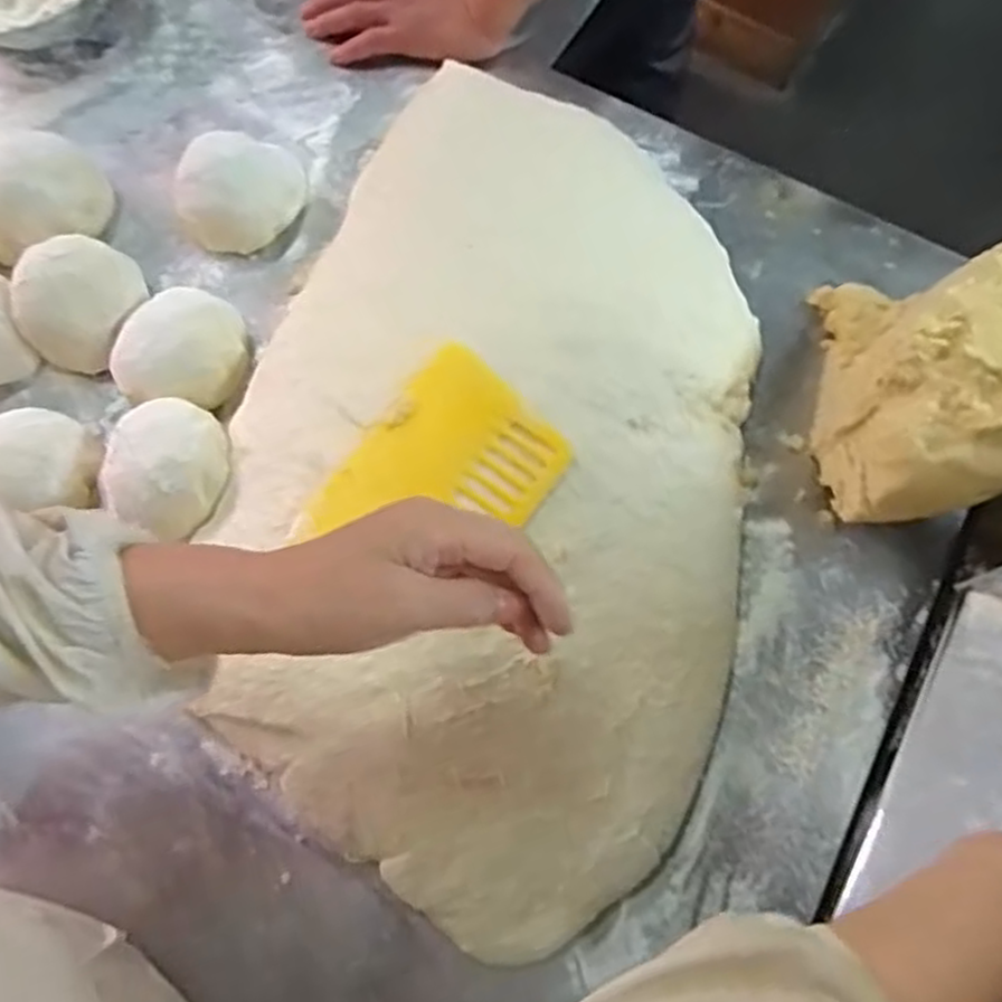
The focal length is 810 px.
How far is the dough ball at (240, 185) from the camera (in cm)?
64.0
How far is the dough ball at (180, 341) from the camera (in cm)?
59.1
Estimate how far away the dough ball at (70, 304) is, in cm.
60.2
